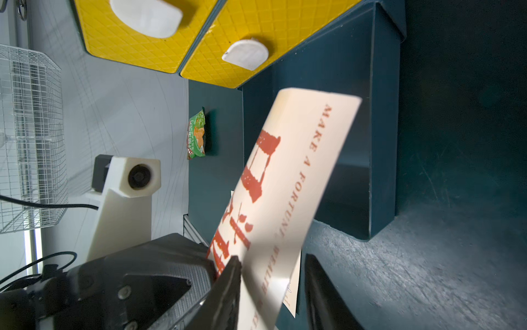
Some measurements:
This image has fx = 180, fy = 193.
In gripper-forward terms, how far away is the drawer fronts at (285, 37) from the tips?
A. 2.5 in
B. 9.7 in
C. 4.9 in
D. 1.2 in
C.
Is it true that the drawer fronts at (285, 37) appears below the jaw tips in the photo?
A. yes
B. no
B.
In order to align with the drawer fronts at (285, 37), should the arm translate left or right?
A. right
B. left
A.
